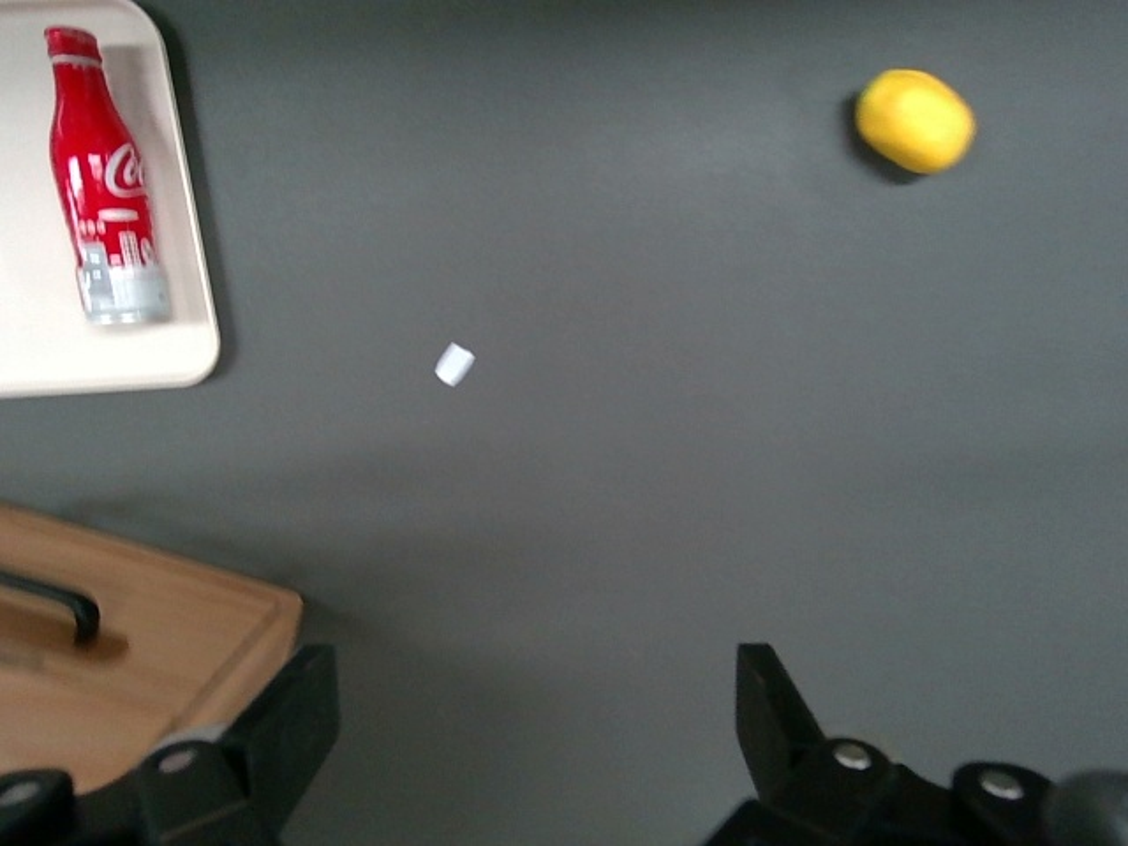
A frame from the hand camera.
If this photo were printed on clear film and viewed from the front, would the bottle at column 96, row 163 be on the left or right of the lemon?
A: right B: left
B
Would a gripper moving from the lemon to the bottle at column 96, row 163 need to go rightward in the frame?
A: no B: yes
A
